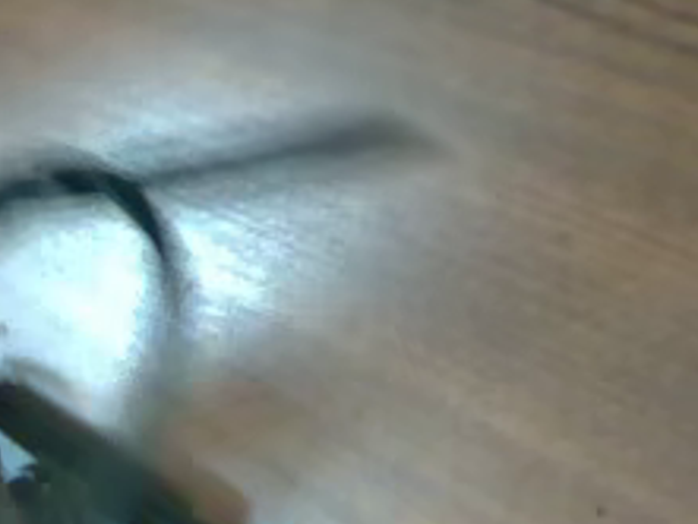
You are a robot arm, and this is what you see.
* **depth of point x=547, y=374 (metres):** 0.425
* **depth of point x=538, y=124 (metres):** 0.394
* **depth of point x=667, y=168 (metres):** 0.371
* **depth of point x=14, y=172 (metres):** 0.591
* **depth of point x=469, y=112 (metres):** 0.409
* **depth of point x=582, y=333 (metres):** 0.410
